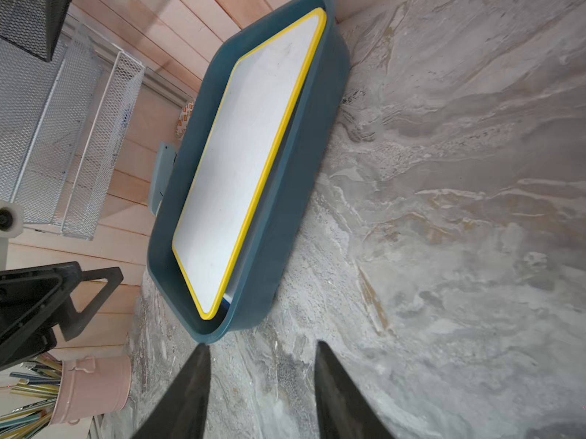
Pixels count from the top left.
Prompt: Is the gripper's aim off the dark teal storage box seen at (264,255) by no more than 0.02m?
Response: No

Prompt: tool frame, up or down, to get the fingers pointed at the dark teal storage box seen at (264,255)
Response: Down

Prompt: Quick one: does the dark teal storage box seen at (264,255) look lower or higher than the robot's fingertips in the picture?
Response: Higher

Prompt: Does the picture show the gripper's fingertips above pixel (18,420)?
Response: Yes

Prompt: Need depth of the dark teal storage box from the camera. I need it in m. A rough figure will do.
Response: 0.23m

